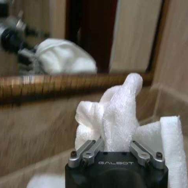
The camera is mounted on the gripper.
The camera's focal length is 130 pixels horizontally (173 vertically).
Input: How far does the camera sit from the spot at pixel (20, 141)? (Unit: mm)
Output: about 282 mm
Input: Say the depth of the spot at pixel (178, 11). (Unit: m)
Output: about 0.476 m
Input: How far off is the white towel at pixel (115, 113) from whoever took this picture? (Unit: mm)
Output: about 174 mm
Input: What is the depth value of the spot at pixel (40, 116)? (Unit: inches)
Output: about 11.4 in
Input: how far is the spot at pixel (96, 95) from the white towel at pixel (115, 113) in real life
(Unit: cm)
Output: about 18.0 cm
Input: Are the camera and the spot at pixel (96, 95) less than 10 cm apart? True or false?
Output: false
